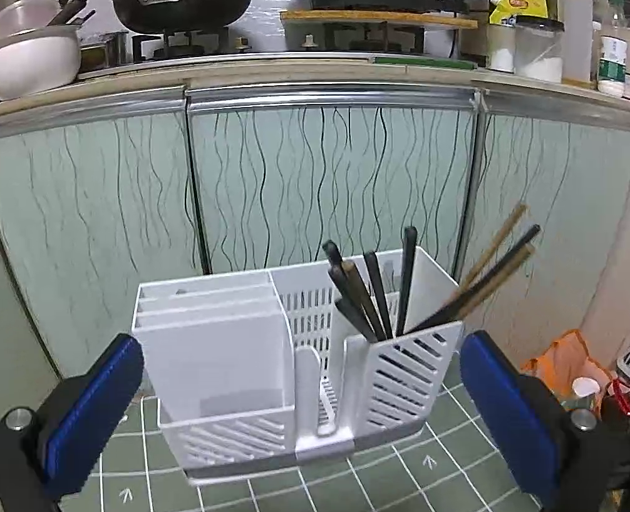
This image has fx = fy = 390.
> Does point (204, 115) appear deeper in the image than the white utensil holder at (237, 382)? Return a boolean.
True
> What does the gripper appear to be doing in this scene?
It seems to be picking up or placing a white plastic rack.
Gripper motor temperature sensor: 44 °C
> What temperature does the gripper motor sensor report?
The gripper motor sensor reports 44 °C.
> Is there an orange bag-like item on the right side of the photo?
Yes, there is.
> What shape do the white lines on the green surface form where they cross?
They form squares in a grid pattern.
